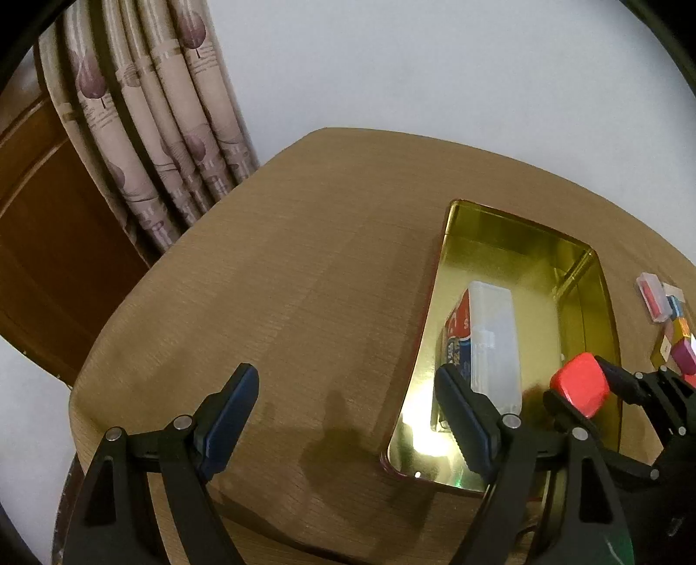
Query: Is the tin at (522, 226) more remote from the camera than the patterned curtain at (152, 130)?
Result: no
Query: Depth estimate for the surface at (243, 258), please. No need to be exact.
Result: 29 cm from the camera.
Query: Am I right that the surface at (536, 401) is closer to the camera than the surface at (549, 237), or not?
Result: yes
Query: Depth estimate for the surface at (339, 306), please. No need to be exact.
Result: Estimated at 24 cm.
